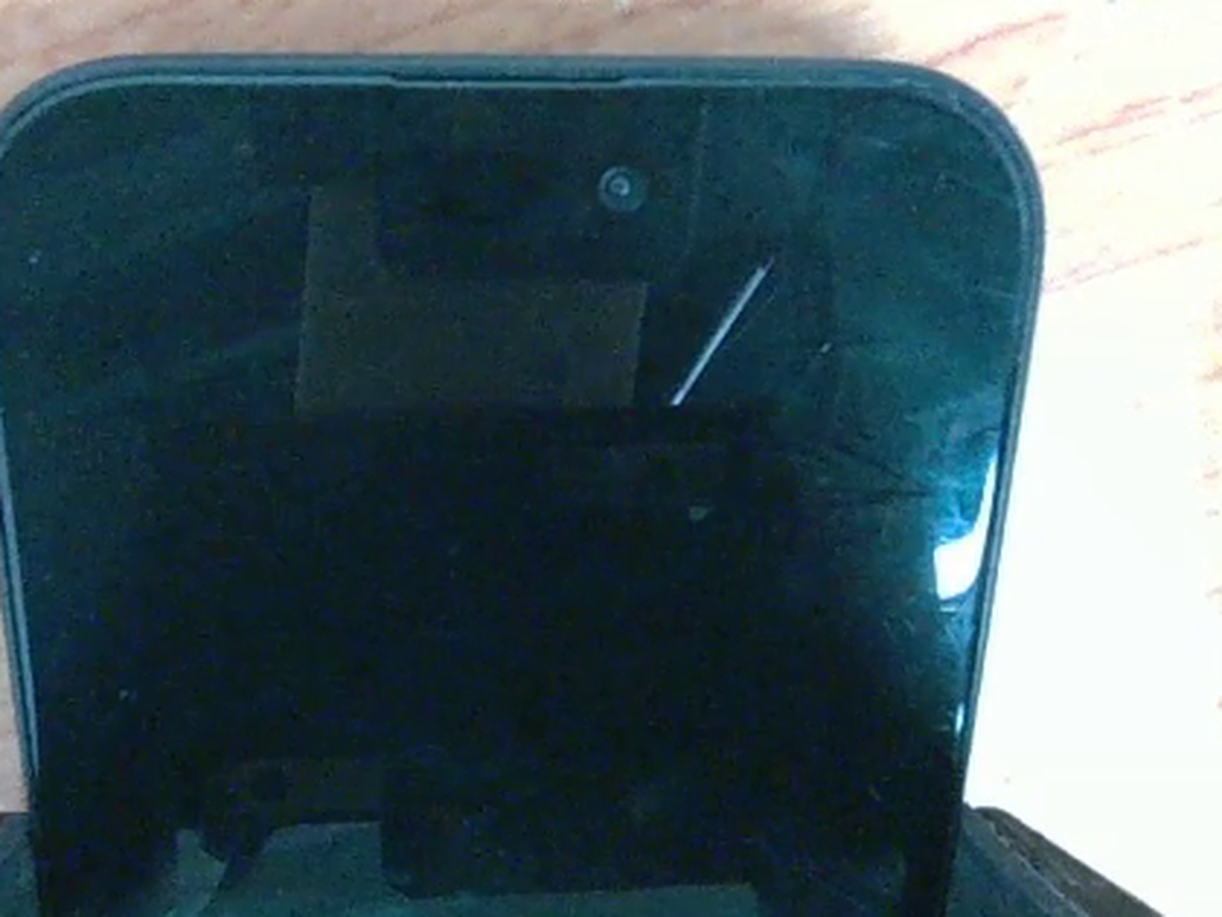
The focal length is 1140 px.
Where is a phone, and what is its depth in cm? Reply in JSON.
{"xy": [496, 441], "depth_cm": 7.8}
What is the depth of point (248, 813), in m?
0.084
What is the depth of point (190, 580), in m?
0.080
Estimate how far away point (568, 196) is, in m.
0.074
